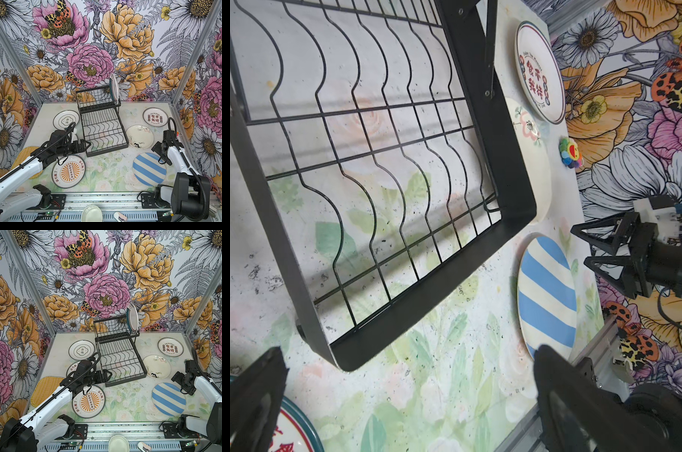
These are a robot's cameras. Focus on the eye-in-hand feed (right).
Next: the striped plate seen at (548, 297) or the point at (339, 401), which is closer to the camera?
Pretty sure it's the point at (339, 401).
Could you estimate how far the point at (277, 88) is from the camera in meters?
Its depth is about 0.18 m.
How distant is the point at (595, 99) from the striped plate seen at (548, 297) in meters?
About 0.51 m apart.
